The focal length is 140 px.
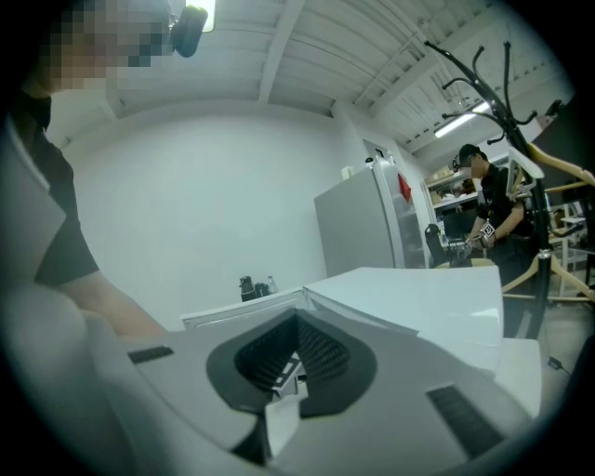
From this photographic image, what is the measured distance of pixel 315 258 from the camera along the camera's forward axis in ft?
3.432

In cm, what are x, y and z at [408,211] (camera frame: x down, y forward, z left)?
(-14.4, 66.4, -62.4)

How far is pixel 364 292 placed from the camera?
27.9 cm

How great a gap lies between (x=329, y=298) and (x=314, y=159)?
1.248m

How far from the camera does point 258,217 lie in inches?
37.21

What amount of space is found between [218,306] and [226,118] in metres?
1.518

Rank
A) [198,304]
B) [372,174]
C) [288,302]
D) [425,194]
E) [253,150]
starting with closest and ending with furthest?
[288,302], [372,174], [198,304], [253,150], [425,194]

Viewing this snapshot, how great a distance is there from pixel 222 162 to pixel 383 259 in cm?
122.3

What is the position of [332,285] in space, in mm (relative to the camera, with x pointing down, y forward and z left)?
(138, 380, -98)

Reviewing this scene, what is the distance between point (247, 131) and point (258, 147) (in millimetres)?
206

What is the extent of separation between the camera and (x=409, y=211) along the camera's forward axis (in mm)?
677

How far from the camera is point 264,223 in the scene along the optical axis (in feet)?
3.123

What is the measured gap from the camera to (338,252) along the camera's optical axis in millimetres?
889

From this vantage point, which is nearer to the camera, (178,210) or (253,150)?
(178,210)

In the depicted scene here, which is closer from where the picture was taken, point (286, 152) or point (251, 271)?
point (251, 271)

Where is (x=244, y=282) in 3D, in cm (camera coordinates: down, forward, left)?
(27.0, 78.9, 31.9)

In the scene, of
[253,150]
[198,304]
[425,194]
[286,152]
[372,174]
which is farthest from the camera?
[425,194]

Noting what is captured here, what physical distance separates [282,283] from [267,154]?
1003 millimetres

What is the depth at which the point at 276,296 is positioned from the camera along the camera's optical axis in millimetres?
370

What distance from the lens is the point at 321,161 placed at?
1.221 metres

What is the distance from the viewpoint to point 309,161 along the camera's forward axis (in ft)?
3.842

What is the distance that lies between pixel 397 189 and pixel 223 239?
105.3cm

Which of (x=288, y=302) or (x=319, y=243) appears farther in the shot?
(x=319, y=243)
